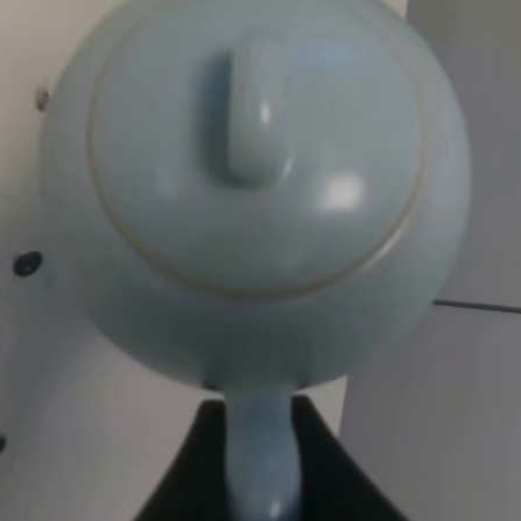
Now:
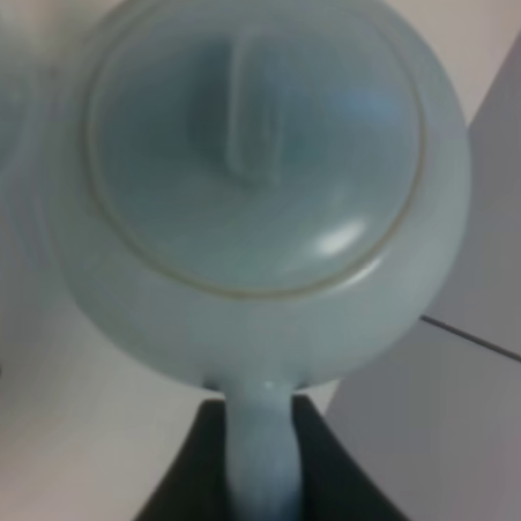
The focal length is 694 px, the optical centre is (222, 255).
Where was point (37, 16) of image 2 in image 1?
out of view
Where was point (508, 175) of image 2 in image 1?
[469, 147]
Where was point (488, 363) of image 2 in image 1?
[511, 326]
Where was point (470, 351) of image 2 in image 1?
[492, 320]
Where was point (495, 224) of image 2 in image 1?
[473, 195]
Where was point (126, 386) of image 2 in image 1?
[139, 433]
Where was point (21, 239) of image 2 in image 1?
out of view
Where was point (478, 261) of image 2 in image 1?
[470, 234]
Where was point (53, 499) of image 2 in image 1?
out of view
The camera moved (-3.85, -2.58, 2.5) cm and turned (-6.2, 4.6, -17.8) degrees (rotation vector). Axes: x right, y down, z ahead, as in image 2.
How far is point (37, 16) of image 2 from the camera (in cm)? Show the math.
In image 1: out of view, so can't triangulate
Estimated depth ≈ 20.3 cm
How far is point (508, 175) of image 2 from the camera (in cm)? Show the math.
In image 1: (469, 147)
Lens distortion: small
Corrected for the turn = (469, 147) rotated by (6.2, -4.6, 17.8) degrees = (444, 146)
Parallax in x = 444 - 508 = -64 px
Pixels from centre = 444 - 222 = 222 px
Depth = (focal length × move right - pixels from centre × move ahead) / parallax = (694 × (-3.85) - 222 × 2.5) / (-64) = (-2671.9 - 555) / (-64) = -3226.9 / (-64) = 50.4 cm
